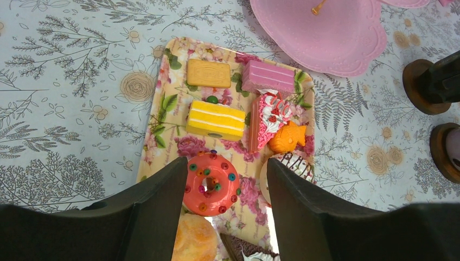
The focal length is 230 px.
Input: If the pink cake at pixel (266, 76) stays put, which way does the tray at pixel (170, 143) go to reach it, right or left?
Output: right
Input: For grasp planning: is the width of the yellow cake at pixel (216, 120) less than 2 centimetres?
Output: No
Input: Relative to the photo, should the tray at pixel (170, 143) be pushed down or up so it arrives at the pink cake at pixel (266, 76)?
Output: up
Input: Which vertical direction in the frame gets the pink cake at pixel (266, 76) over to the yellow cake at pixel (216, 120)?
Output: down
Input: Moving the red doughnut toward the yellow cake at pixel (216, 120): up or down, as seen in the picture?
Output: up
